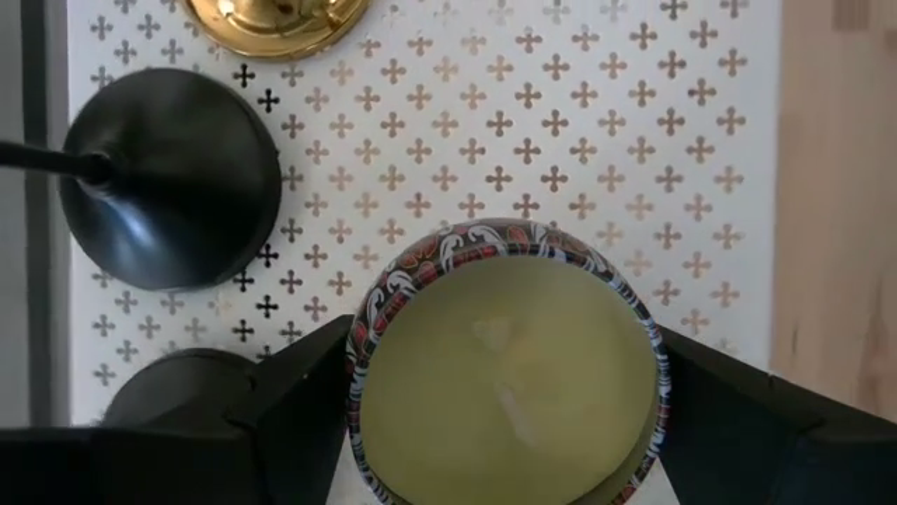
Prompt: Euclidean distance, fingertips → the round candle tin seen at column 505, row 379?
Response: ~1.1 centimeters

